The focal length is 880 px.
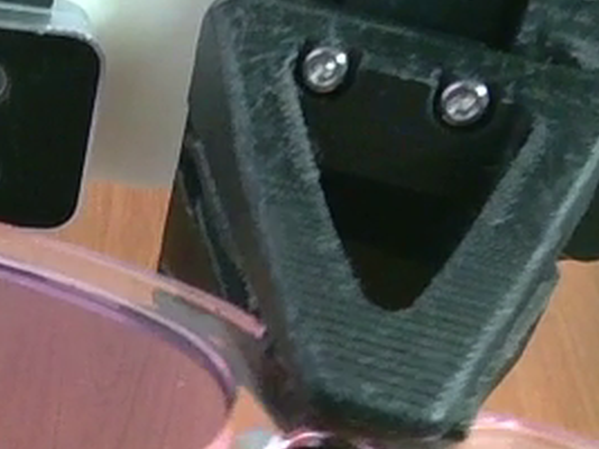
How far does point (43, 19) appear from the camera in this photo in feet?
0.498

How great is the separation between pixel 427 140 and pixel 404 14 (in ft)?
0.085

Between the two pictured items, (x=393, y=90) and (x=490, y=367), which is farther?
(x=393, y=90)

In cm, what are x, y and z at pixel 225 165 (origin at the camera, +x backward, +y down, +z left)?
(-12.3, -0.8, 1.1)

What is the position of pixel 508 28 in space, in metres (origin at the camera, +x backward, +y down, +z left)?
(-0.149, -0.031, -0.033)

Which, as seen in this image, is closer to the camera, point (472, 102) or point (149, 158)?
point (472, 102)

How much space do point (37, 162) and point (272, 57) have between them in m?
0.054

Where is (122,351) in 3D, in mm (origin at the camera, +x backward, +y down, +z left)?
(-97, 14, 20)

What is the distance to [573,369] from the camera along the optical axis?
20.02 inches

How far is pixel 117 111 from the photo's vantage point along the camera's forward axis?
17.2cm

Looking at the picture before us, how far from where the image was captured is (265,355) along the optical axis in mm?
99

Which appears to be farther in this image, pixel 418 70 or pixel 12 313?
pixel 418 70

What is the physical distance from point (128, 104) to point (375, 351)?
0.311 ft

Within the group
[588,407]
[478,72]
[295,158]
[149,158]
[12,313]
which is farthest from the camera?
[588,407]

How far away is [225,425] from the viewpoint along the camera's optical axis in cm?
9.0

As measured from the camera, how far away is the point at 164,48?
17.0 cm

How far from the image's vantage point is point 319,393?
9.0cm

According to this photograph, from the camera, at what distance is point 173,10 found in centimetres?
16.7

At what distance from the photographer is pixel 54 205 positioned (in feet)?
0.539

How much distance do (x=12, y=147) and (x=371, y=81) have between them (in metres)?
0.067

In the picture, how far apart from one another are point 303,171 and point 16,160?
6.7 cm

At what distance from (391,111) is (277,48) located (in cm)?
2.0

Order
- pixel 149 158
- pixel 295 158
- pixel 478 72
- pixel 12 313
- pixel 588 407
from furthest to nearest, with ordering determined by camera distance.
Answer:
pixel 588 407 → pixel 149 158 → pixel 478 72 → pixel 295 158 → pixel 12 313
